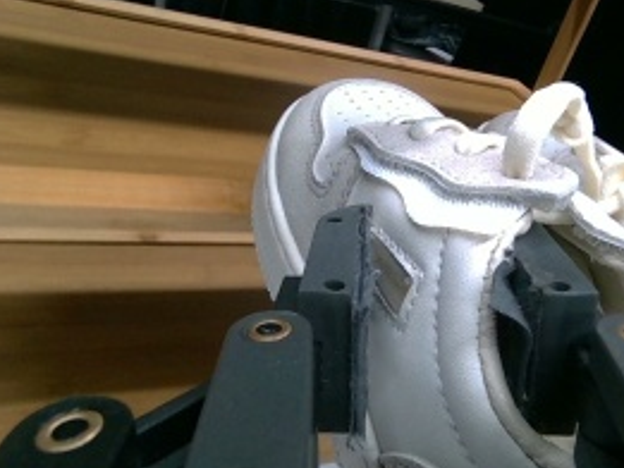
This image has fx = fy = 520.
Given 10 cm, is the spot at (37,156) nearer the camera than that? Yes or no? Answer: no
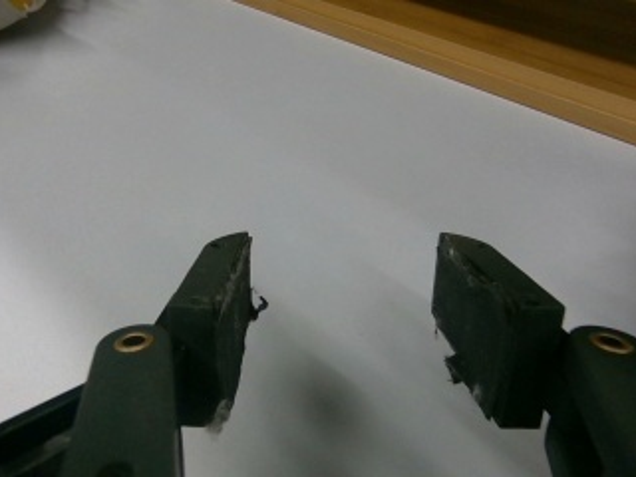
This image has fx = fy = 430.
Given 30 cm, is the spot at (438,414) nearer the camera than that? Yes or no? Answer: yes
